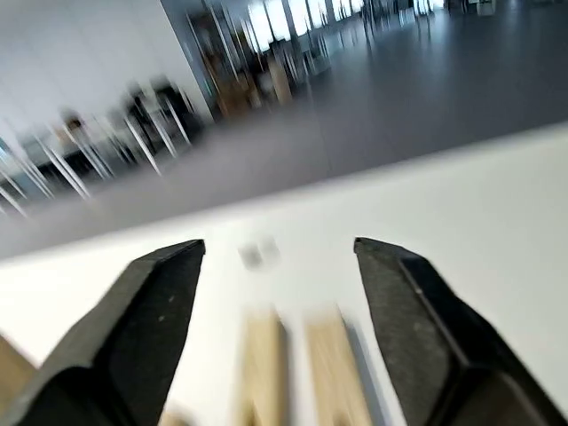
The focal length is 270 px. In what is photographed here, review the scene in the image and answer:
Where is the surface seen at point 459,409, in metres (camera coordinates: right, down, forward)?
(0.037, 0.037, 0.056)

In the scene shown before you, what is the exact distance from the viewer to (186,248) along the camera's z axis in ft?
0.285

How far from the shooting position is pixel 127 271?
2.75 inches

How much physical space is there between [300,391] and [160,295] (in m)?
0.217

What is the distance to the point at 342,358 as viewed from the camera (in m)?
0.231

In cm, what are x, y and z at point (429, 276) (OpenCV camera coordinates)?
(3.6, 1.1, 6.6)

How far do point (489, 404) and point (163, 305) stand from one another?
0.238 feet

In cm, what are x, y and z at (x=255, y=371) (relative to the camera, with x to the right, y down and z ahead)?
(-2.4, 12.9, 24.6)

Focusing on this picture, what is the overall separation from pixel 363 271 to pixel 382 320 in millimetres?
19

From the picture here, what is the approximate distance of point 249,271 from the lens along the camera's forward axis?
40.6cm

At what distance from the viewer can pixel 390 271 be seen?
0.242 ft

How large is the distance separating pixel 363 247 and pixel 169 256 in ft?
0.203

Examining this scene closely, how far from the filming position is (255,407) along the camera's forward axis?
0.219m

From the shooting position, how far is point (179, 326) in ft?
0.256

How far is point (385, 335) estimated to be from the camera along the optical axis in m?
0.079

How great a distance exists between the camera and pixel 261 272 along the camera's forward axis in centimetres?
39.5
